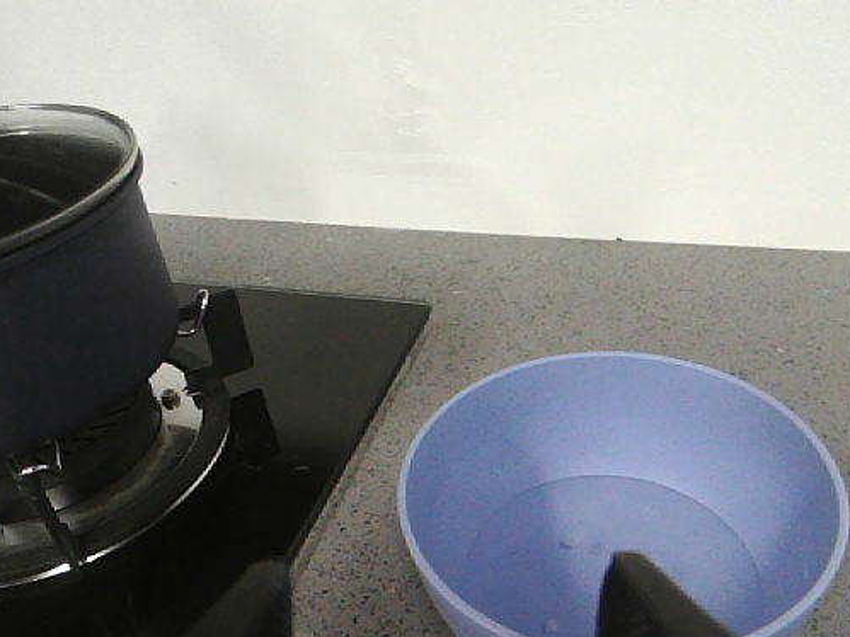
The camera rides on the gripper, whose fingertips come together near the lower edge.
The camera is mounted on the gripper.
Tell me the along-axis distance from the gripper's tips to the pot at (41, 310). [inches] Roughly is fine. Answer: Something like 8 in.
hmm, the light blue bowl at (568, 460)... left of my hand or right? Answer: Hmm, right.
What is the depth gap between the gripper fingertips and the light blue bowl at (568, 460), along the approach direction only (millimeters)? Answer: Around 228 mm to go.
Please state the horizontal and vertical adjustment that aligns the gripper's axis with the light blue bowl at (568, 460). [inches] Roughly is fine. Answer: You'd move 2 in right and 3 in down.
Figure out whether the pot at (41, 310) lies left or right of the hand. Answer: The answer is left.
